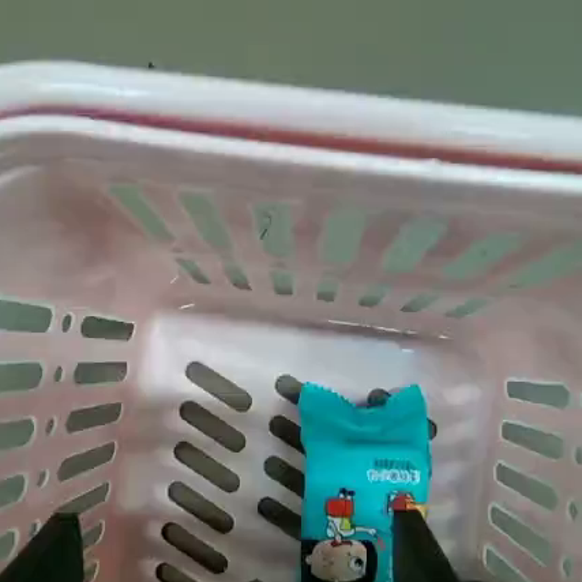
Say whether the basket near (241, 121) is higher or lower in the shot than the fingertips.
The basket near (241, 121) is higher in the shot.
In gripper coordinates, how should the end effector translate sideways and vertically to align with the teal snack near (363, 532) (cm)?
Move 4.3 cm right and 2.5 cm down.
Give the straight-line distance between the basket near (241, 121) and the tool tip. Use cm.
It's 11.2 cm.
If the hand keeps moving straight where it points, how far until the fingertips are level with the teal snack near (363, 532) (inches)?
About 1.5 in, forward only.
